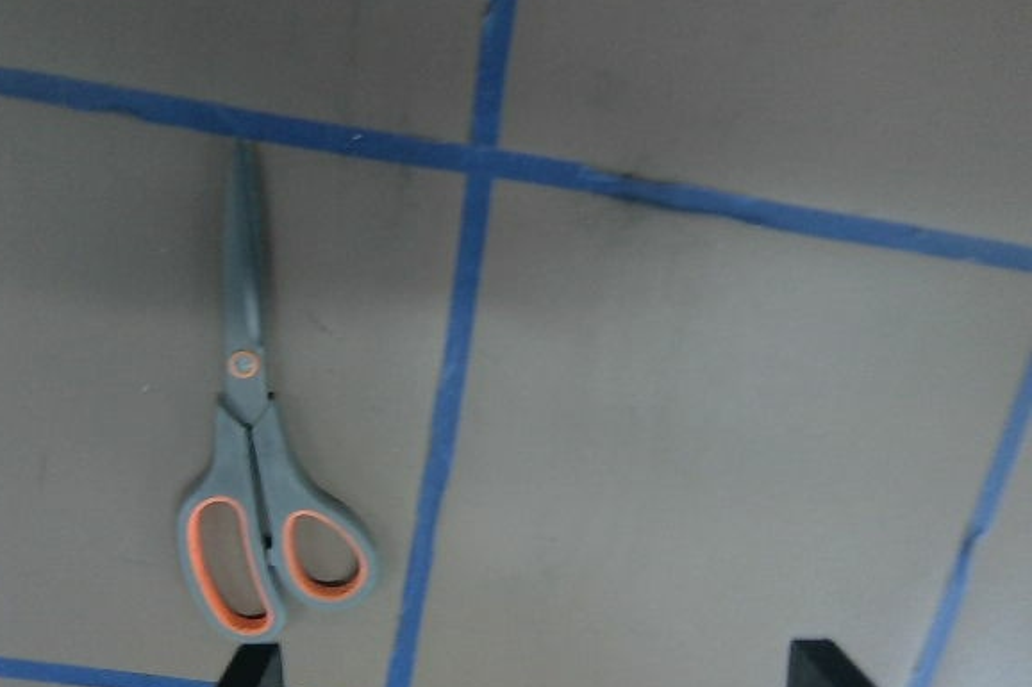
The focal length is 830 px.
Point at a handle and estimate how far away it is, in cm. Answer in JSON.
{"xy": [220, 538], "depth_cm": 34.4}
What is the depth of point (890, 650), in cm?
37.6
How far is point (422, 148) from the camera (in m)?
0.30
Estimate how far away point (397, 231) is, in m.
0.31
